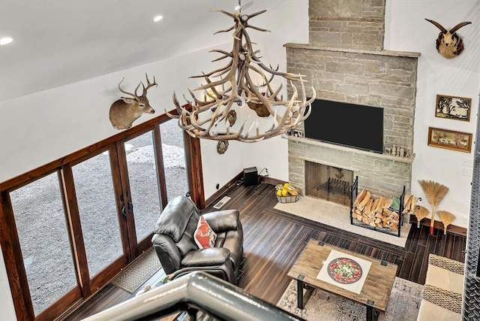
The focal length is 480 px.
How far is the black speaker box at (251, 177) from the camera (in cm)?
943.8
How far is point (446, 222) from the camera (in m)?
7.559
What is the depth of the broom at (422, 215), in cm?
774.6
